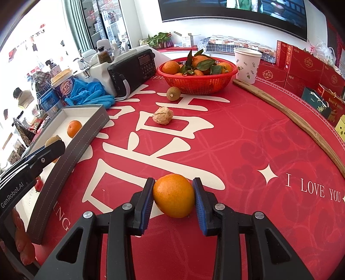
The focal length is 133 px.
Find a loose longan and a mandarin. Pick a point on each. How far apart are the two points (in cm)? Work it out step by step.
Loose longan: at (173, 93), depth ≈ 22.2 cm
Mandarin: at (174, 195), depth ≈ 9.3 cm
Gap in the image plane ≈ 13.1 cm
Depth gap = 22.2 - 9.3 = 12.9 cm
Straight-line distance = √(gap in the image plane² + depth gap²) = √(13.1² + 12.9²) = 18.4 cm
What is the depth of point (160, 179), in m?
0.104
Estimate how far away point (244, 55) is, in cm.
20.9
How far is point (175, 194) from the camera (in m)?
0.093
